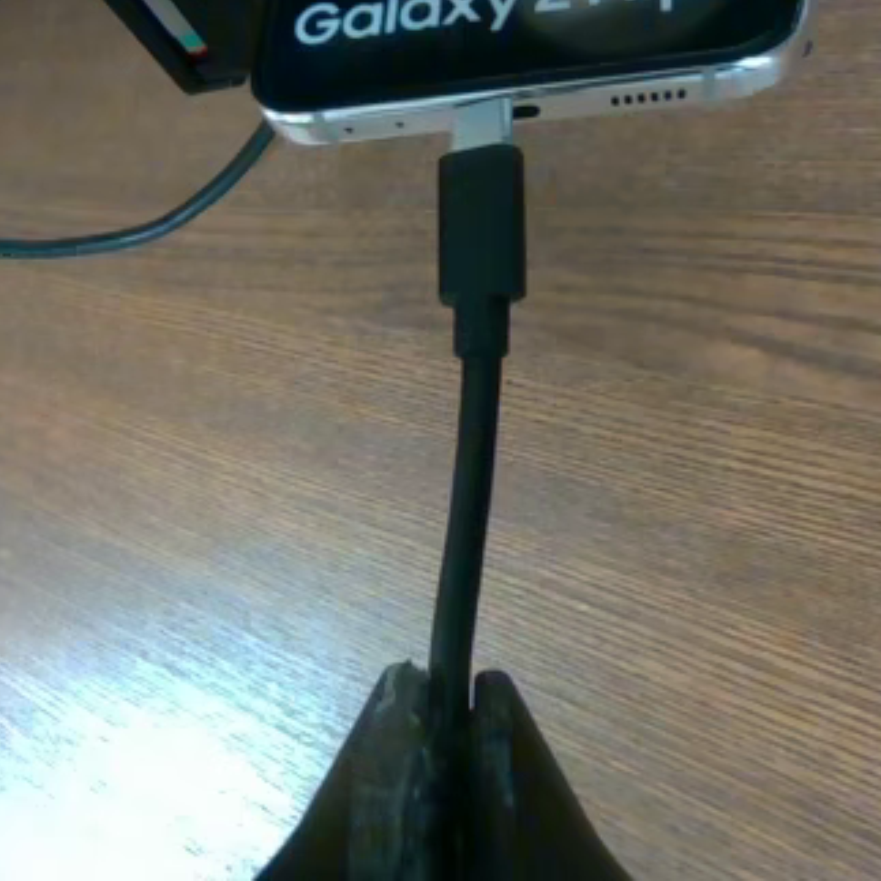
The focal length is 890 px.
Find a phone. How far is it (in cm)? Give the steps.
Location: (582, 6)
Opposite edges: (265, 21), (805, 21)
Size in the image = 805 − 265 = 540 px
Physical size ≈ 7.0 cm
Distance = focal length × physical size ÷ size in the image = 890 × 7.0 ÷ 540 = 11.5 cm
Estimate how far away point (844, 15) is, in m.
0.23
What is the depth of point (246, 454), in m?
0.31
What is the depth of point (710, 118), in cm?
23.9
